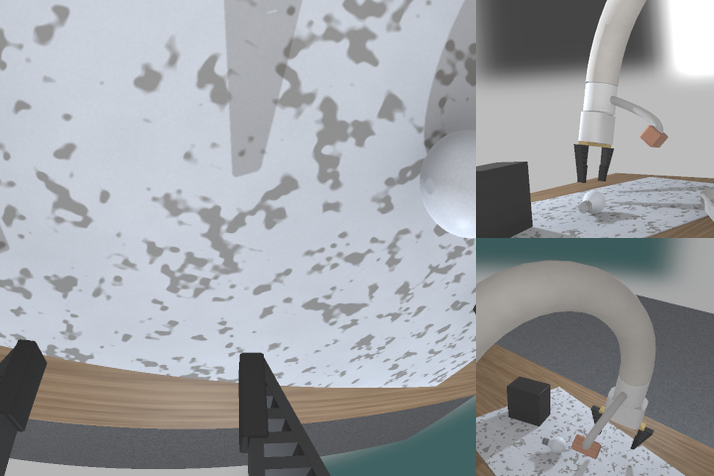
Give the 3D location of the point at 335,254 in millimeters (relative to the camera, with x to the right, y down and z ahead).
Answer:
(34, 6, 134)

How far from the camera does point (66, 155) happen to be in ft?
0.295

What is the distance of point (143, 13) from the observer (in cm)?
7.0

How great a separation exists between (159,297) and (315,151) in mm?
74

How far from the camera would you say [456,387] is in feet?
1.002

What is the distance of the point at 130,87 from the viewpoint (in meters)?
0.081

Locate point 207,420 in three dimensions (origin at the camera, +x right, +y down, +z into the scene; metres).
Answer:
(-0.019, 0.119, 0.235)

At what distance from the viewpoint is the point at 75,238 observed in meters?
0.109

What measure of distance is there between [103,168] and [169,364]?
0.107m

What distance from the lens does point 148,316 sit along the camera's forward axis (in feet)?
0.465

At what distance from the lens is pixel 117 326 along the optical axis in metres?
0.143

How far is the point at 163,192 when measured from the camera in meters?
0.104

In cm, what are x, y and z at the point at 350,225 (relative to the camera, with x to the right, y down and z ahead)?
(3.7, -0.4, 12.5)

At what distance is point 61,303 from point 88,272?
0.022 m

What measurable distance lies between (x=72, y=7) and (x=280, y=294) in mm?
116

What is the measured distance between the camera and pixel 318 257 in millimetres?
133
